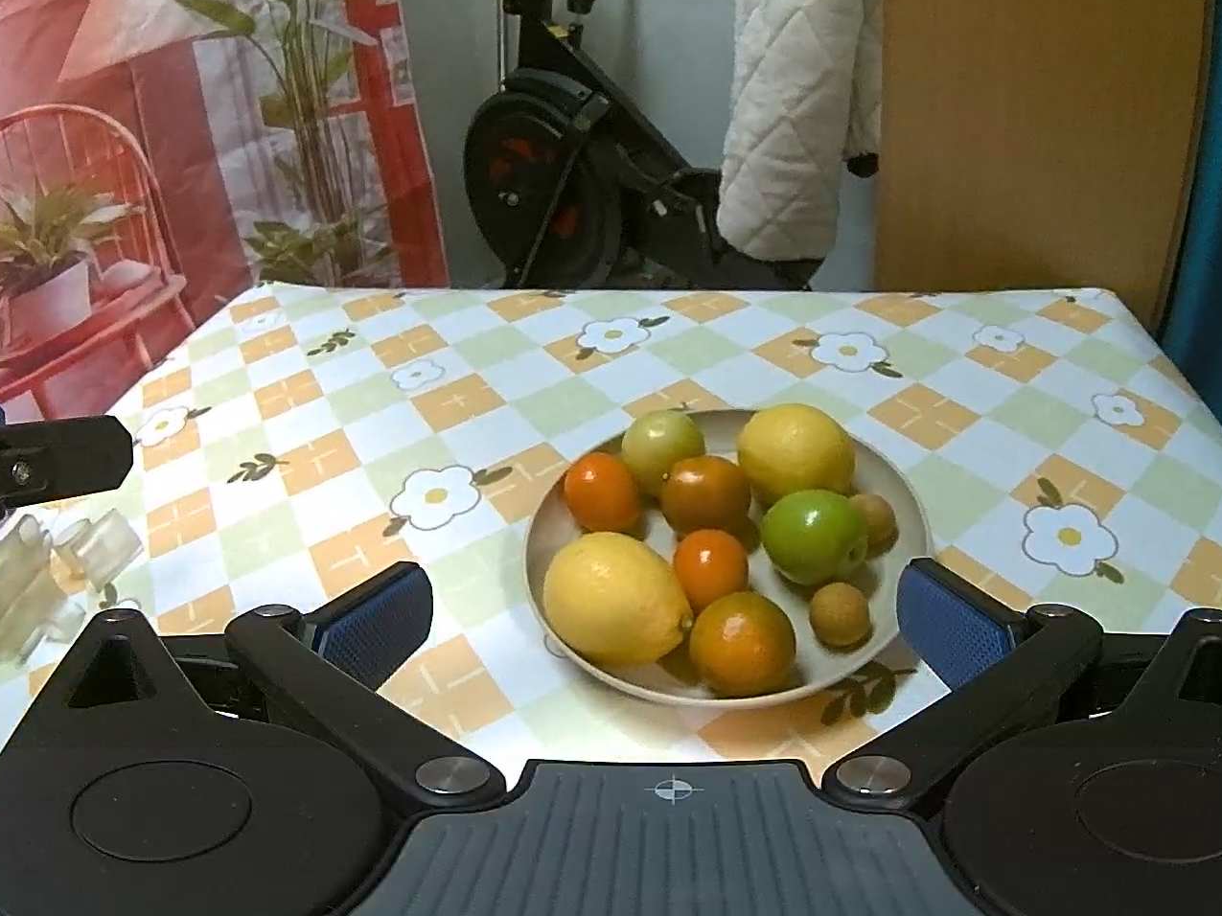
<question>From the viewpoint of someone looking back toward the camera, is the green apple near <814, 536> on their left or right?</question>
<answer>Left</answer>
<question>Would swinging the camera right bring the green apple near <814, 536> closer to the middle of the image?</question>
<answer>Yes</answer>
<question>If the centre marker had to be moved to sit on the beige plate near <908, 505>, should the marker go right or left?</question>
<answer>Right</answer>
